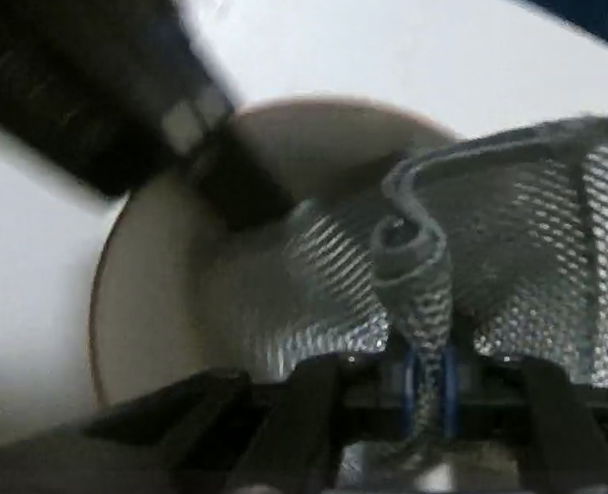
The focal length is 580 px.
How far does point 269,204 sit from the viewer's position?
13.9 centimetres

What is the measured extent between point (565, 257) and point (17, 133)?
99 mm

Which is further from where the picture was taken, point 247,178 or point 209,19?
point 209,19

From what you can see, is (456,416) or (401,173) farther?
(401,173)

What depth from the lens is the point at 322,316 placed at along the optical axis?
15.0 centimetres

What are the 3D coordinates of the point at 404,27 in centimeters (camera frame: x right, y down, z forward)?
(3.8, -8.8, 22.2)

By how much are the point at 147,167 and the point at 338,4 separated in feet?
0.535

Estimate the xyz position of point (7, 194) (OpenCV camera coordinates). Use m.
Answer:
(-0.106, -0.015, 0.188)

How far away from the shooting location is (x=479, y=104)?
216 mm

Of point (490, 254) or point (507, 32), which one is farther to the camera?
point (507, 32)

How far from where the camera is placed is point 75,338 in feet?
0.588

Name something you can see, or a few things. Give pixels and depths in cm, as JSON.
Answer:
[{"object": "bowl", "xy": [147, 265], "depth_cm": 13.2}]

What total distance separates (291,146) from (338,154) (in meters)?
0.012

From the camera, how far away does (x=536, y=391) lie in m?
0.081

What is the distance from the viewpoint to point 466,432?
0.320 ft

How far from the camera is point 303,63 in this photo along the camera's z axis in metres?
0.213

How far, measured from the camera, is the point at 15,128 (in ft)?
0.224

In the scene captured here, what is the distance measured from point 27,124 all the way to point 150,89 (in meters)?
0.020
